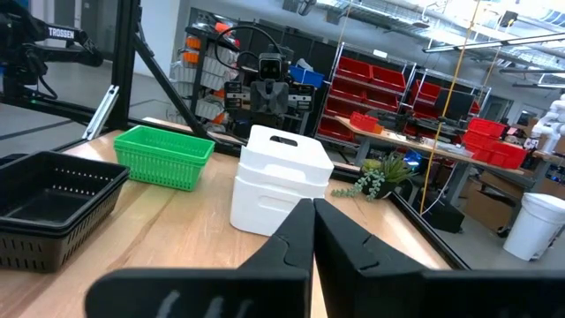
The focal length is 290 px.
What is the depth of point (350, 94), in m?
4.035
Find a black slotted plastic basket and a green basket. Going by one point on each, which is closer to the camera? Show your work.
Black slotted plastic basket: at (59, 188), depth ≈ 37.2 cm
Green basket: at (165, 155), depth ≈ 45.8 cm
Depths: 37.2 < 45.8
Answer: black slotted plastic basket
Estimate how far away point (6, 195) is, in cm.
31.1
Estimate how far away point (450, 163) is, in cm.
317.7
